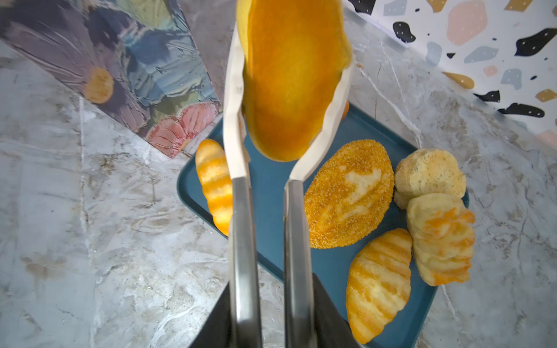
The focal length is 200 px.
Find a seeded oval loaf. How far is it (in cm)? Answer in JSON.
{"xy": [350, 193], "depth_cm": 23.5}
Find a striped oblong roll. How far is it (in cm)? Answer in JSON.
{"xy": [214, 186], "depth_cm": 25.2}
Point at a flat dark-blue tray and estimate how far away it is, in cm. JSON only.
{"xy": [328, 264], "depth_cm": 27.3}
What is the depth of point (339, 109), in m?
0.097
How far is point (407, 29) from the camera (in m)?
0.370
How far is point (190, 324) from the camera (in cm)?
25.4
